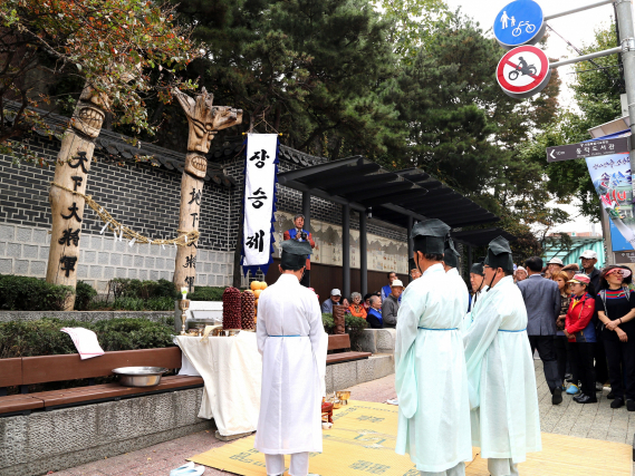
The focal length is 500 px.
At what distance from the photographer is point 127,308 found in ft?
26.6

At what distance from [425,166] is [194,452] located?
1686 centimetres

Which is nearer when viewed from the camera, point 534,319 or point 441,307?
point 441,307

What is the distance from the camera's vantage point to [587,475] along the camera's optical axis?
13.7 ft

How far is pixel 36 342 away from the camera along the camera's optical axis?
187 inches

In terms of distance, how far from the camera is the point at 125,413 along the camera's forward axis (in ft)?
15.1

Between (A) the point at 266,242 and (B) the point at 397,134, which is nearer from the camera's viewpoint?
(A) the point at 266,242

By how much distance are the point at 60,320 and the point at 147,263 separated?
4678mm

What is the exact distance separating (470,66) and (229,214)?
13.8 metres

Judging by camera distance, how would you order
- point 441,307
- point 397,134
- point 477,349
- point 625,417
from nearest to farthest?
1. point 441,307
2. point 477,349
3. point 625,417
4. point 397,134

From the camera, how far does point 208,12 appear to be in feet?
39.5

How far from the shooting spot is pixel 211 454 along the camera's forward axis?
4595 mm

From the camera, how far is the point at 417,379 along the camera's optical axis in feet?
11.5

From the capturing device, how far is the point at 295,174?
1058cm

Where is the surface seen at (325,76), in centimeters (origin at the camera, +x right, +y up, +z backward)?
(21, 443, -1378)

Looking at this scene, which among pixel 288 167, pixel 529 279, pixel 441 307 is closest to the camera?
pixel 441 307

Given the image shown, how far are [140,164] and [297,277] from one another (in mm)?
7014

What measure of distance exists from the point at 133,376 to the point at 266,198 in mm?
5526

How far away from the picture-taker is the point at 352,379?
324 inches

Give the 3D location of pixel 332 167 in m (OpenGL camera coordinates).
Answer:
(0.30, 1.45, -10.37)

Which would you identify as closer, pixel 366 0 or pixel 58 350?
pixel 58 350

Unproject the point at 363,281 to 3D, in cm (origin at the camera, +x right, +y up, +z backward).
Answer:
(122, -116, -1347)

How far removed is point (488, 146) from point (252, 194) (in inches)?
471
